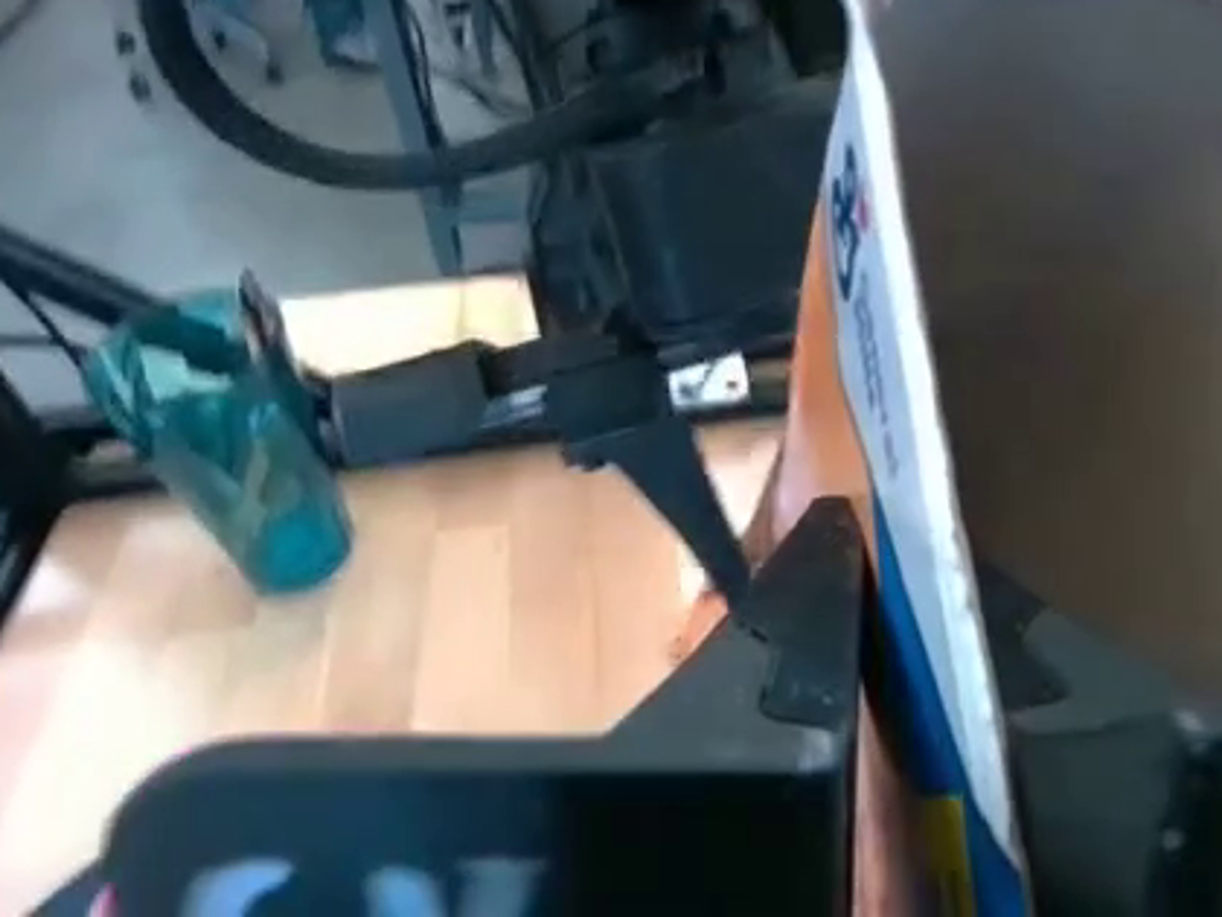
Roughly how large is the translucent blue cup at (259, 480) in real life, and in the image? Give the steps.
Actual size ≈ 16.8 cm
Endpoints: (145, 319), (327, 575)
Apparent size = √((327 - 145)² + (575 - 319)²) = 314 px
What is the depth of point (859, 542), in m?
0.090
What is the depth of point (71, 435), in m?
0.595
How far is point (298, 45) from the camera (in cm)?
290.8
